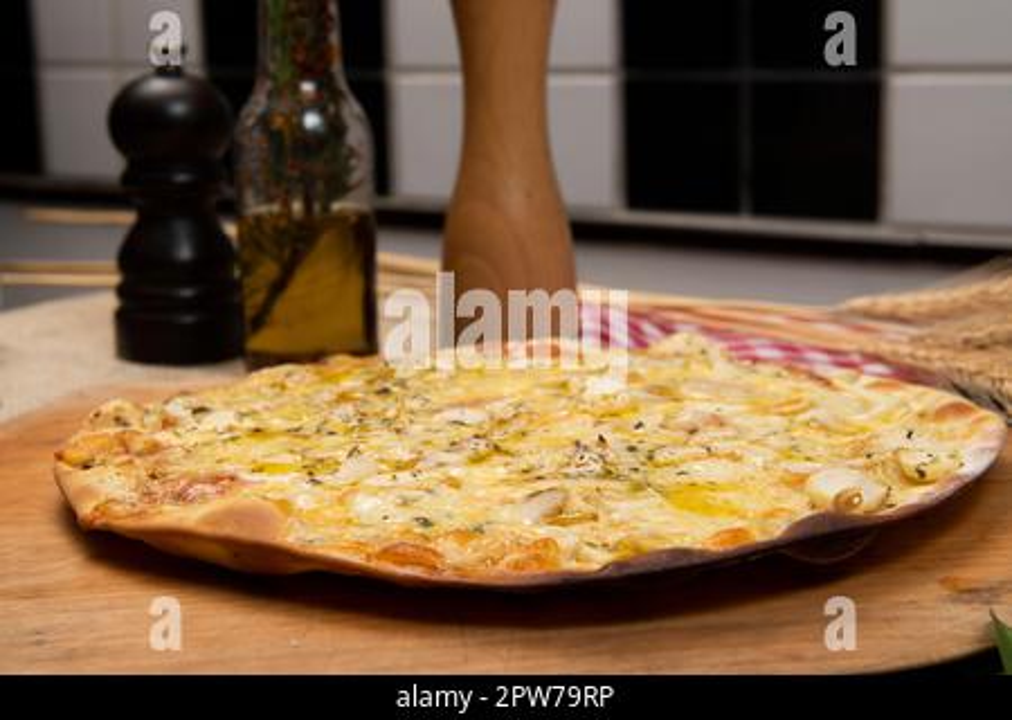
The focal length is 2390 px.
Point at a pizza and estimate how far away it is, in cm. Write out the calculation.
Pixel: (516, 462)
Endpoints: (57, 475), (1001, 442)
Size in pixels = √((1001 - 57)² + (475 - 442)²) = 945 px
Physical size ≈ 31.1 cm
Distance = focal length × physical size / size in pixels = 2390 × 31.1 / 945 = 78.7 cm
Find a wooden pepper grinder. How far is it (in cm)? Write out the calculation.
Pixel: (176, 223)
Endpoints: (167, 66), (183, 363)
Size in pixels = √((183 - 167)² + (363 - 66)²) = 297 px
Physical size ≈ 12.9 cm
Distance = focal length × physical size / size in pixels = 2390 × 12.9 / 297 = 103.8 cm
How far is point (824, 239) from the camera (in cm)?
150.9
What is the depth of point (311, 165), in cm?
99.2
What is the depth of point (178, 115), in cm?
103.1
